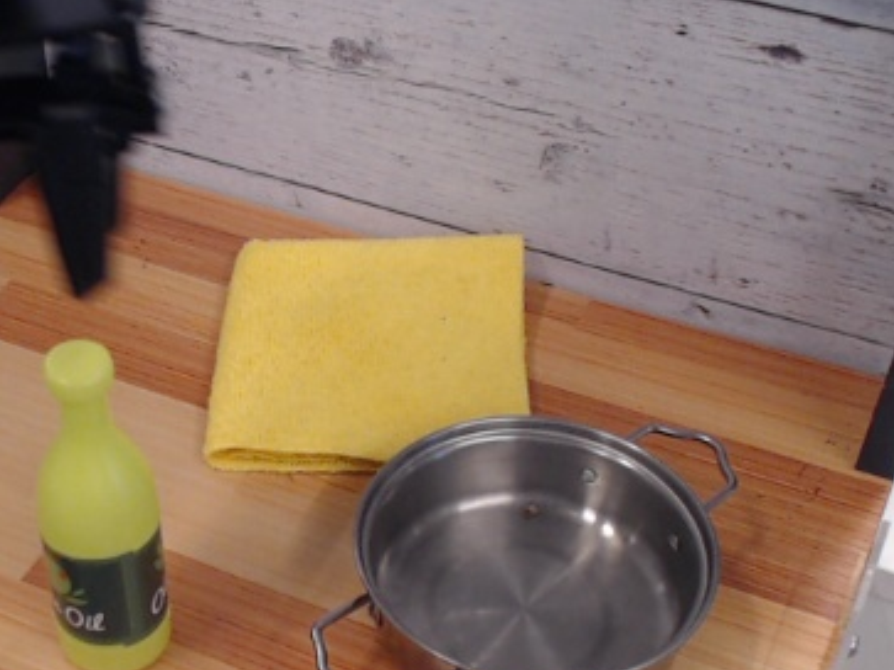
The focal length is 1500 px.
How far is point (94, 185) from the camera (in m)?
0.318
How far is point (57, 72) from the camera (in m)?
0.308
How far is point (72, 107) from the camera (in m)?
0.305
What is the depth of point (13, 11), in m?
0.304
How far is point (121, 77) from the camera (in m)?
0.311
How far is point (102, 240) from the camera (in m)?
0.331
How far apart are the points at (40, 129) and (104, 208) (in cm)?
2.4
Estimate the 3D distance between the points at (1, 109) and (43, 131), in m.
0.014
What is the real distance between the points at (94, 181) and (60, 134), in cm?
1.3
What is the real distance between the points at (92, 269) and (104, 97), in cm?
4.1
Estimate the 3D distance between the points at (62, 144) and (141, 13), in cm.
3.1
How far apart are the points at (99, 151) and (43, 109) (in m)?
0.014
